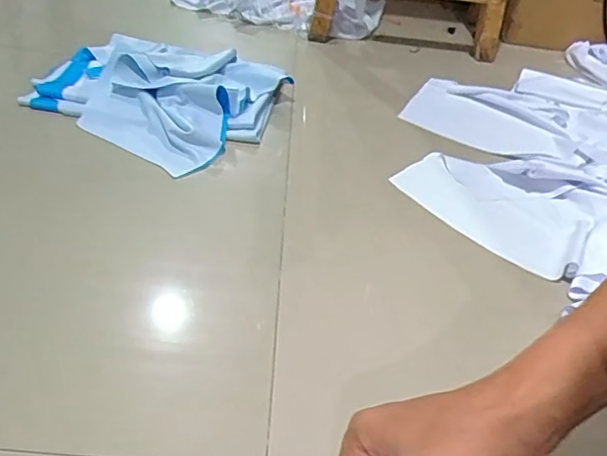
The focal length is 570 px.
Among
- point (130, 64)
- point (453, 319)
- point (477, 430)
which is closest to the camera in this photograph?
point (477, 430)

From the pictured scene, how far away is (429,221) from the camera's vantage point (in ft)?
1.973

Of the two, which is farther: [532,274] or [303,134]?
[303,134]

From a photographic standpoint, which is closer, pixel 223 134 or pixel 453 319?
pixel 453 319

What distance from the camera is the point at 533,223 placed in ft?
2.044

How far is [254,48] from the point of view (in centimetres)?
93.6

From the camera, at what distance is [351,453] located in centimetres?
32.4

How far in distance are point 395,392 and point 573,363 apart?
0.161 meters

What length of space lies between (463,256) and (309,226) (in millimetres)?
157

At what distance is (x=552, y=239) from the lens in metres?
0.601

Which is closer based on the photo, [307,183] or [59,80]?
[307,183]

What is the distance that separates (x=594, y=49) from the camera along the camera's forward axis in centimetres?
107.0

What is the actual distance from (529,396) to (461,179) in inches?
16.37

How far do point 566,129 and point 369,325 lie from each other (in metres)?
0.510

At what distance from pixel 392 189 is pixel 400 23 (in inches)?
22.78

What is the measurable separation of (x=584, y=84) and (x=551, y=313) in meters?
0.624

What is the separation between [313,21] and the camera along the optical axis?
958mm

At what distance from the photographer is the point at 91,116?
2.148ft

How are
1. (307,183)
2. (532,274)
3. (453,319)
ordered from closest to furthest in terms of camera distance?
(453,319) < (532,274) < (307,183)

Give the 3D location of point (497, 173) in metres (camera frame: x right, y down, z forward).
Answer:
(0.237, -0.066, 0.692)

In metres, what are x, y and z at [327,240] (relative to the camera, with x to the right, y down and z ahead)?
(0.023, 0.013, 0.549)

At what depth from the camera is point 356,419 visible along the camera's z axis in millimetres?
335

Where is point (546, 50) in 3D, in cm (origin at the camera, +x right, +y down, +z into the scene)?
(46.9, -34.2, 109.7)
